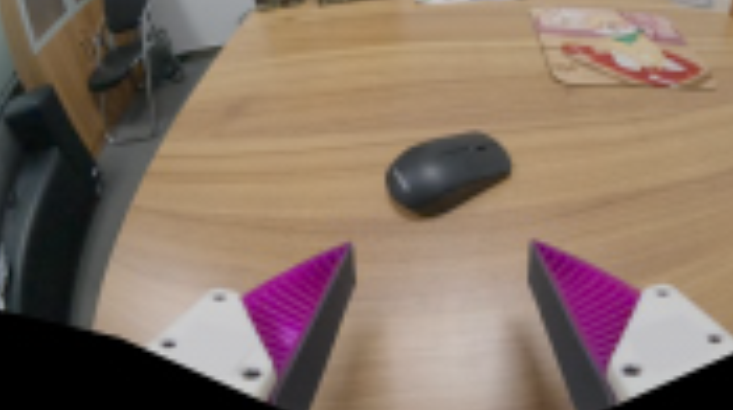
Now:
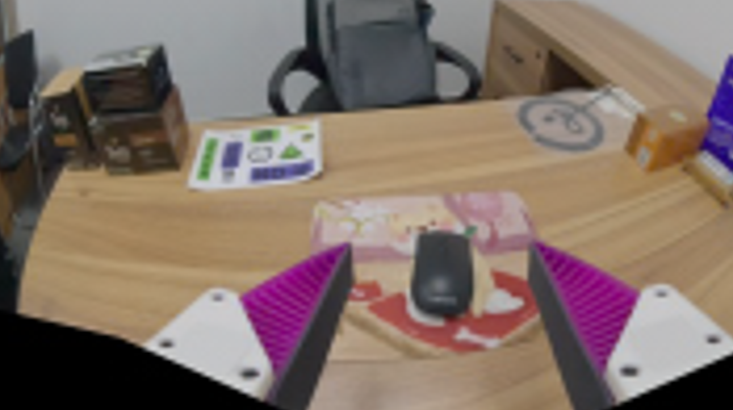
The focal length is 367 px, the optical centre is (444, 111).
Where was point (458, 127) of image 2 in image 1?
out of view
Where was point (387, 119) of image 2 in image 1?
out of view
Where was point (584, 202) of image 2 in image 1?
[708, 32]
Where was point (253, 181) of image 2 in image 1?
out of view
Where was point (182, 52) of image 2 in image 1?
out of view
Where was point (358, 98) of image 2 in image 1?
out of view
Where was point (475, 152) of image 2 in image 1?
out of view
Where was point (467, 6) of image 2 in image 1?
out of view
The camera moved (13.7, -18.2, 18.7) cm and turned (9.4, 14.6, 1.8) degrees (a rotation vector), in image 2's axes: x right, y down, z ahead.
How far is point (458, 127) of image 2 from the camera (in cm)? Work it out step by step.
Match in image 1: out of view, so can't triangulate
Depth by eye ≈ 58.2 cm
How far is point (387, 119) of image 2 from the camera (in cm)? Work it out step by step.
Match in image 1: out of view, so can't triangulate
Depth by eye ≈ 58.2 cm
